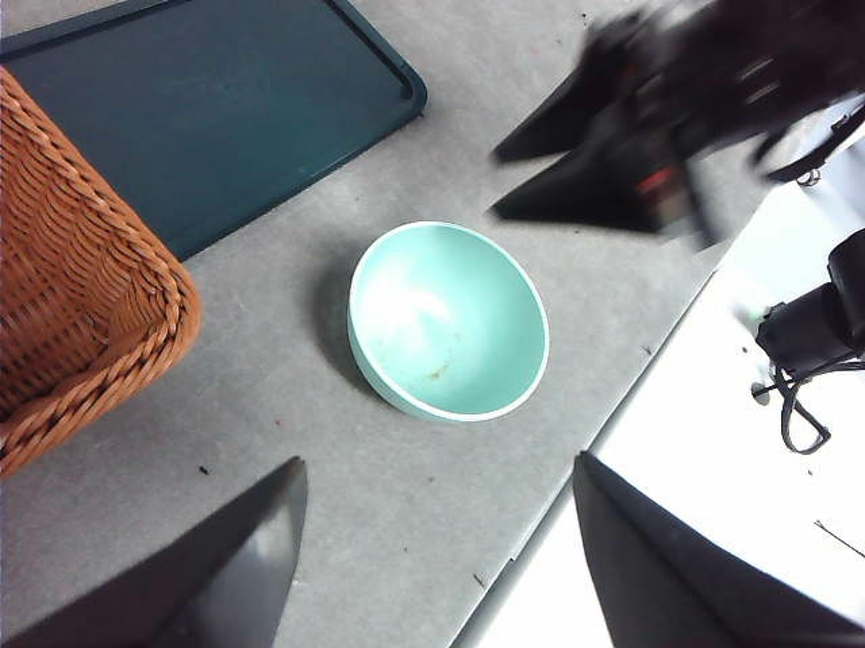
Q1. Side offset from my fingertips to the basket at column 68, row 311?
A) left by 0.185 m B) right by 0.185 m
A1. A)

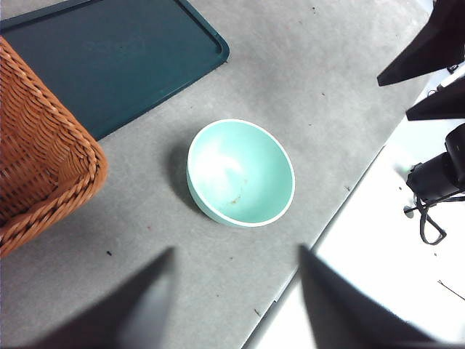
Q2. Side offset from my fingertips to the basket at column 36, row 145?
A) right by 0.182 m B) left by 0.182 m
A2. B)

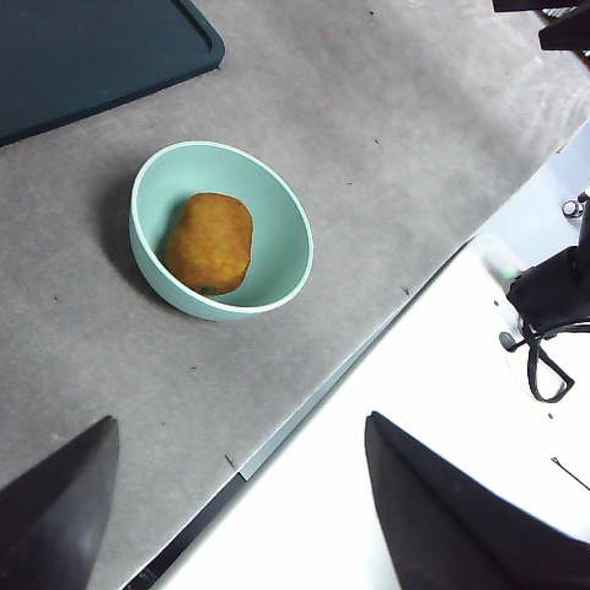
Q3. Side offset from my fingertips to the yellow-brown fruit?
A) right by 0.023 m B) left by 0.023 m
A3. B)

